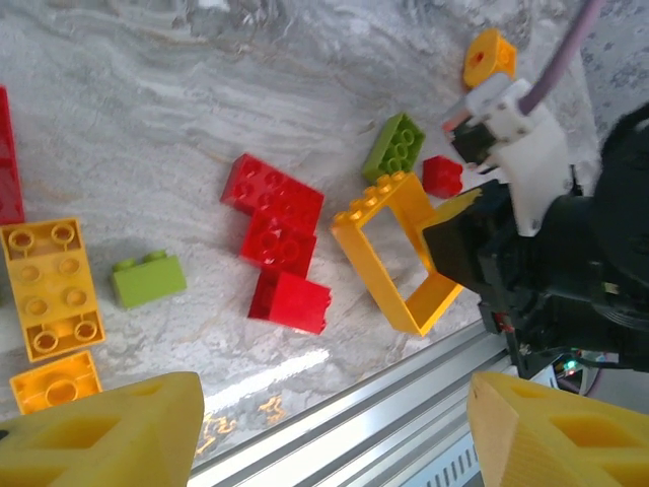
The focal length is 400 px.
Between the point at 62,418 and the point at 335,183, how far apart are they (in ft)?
0.855

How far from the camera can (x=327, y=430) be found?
28.5cm

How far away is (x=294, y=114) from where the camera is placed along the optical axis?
297 mm

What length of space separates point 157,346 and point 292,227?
10.7 centimetres

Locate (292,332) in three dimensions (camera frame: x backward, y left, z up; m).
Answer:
(-0.278, 0.026, -0.061)

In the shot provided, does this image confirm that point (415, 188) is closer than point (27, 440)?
No

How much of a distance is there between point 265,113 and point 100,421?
0.811 feet

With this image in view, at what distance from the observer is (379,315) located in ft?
1.061

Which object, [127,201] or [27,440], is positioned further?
[127,201]

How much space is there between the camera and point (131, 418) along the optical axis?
0.221 ft

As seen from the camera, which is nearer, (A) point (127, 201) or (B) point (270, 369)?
(A) point (127, 201)

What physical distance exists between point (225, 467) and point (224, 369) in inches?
2.31

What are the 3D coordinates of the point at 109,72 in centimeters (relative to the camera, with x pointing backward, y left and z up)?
(-22.8, 12.8, 9.9)

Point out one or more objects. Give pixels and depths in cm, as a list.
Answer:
- loose legos (279, 218): 25.8 cm

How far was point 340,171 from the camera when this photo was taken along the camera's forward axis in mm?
316

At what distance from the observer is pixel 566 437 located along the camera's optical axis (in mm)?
61

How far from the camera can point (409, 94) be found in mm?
371

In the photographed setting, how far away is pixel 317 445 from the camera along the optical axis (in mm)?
280
